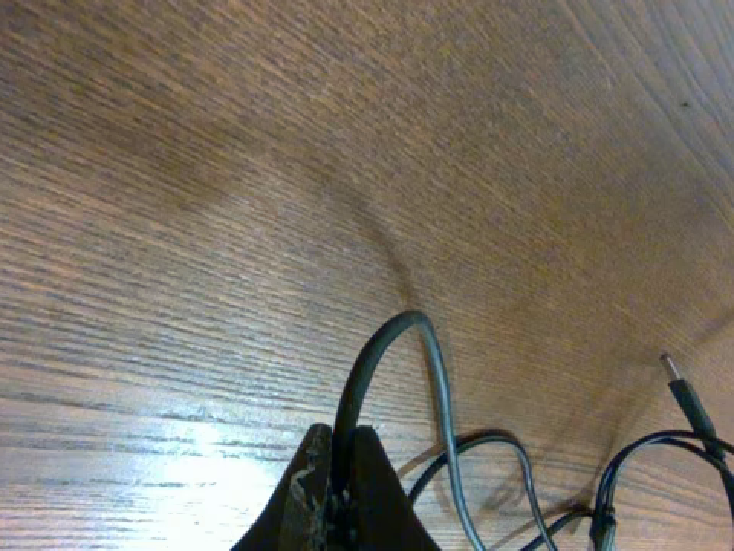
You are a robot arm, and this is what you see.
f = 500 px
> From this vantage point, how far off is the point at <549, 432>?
226 mm
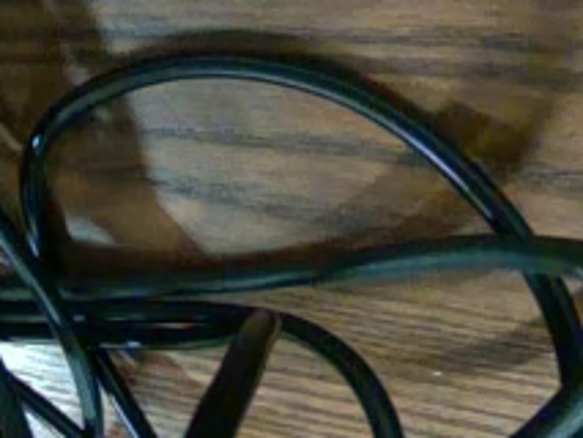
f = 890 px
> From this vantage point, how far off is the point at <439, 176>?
116 mm
